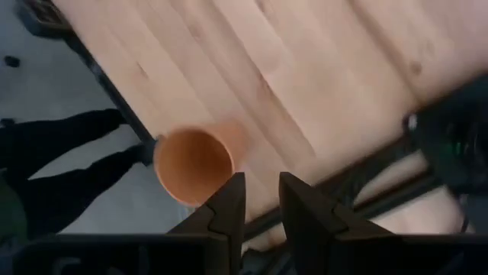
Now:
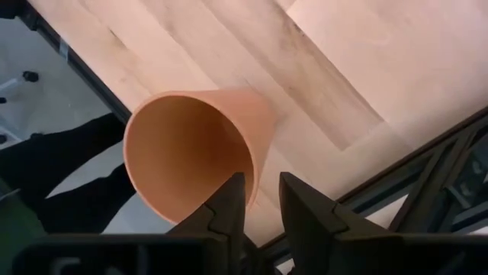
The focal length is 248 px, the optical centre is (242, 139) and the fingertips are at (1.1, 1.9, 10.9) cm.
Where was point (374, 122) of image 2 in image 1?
[310, 153]
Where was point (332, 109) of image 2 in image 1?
[285, 141]
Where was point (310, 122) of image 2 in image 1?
[270, 148]
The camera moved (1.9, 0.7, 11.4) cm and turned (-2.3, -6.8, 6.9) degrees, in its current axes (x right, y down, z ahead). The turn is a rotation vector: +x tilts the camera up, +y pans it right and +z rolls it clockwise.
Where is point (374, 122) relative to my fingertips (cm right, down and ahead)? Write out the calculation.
Same point in image 1: (310, 153)
Lens distortion: small
Corrected for the turn = (310, 153) rotated by (2.3, 6.8, -6.9) degrees = (343, 133)
Parallax in x = 343 - 374 = -31 px
Pixels from centre = 343 - 242 = 101 px
Depth = (focal length · move right - pixels from centre · move ahead) / parallax = (248 · 1.9 - 101 · 11.4) / (-31) = (471.2 - 1151.4) / (-31) = -680.2 / (-31) = 21.9 cm
Right of the camera = (x - centre x) · depth / focal length = (374 - 242) · 21.9 / 248 = 11.7 cm
Down from the camera = (y - centre y) · depth / focal length = (122 - 139) · 21.9 / 248 = -1.5 cm
Offset = (right, down, depth) - fingertips = (11.7, -1.5, 21.9) - (1.1, 1.9, 10.9) = (10.6, -3.4, 11.0) cm
Between the fingers? no
